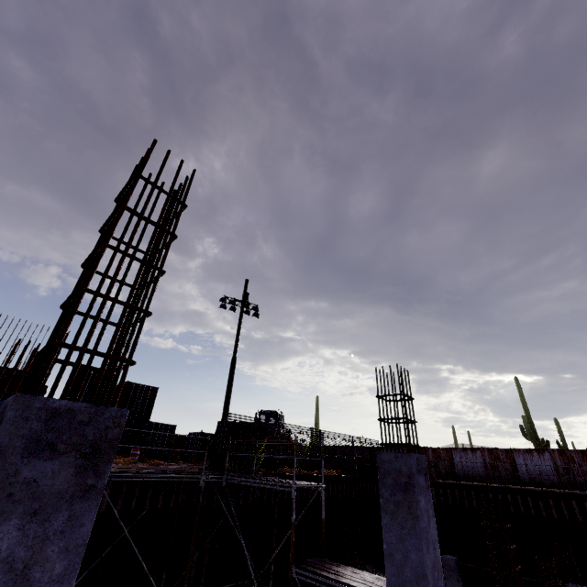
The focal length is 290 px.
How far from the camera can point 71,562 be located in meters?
1.57

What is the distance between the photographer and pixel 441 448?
920 inches

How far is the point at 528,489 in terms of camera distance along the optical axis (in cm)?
1828

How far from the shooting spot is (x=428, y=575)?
13.2ft

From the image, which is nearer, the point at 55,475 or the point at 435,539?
the point at 55,475

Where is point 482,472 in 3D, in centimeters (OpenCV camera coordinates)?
(1358, 1286, 2105)

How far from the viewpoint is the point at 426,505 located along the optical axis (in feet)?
14.9

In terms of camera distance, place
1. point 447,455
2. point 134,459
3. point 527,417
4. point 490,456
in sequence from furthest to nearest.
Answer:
point 527,417 → point 447,455 → point 490,456 → point 134,459

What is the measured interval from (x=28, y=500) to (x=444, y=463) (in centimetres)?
2781

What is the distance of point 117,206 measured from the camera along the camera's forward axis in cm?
244

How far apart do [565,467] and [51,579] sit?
87.6 feet

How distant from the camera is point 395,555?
4.29 m

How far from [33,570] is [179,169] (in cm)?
311

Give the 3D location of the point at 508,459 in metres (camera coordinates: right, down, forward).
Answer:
(14.97, 11.52, 20.42)

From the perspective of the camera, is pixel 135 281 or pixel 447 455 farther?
pixel 447 455

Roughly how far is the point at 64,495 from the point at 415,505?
460 cm

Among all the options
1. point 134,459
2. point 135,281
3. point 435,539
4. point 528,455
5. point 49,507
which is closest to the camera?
point 49,507

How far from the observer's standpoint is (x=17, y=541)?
1.46m

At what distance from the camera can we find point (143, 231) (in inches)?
119

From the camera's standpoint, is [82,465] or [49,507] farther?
[82,465]

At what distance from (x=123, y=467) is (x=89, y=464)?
12.5 m

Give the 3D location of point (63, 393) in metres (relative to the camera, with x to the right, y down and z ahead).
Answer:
(-1.42, 0.62, 1.81)

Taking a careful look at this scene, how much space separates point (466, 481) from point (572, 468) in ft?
22.5
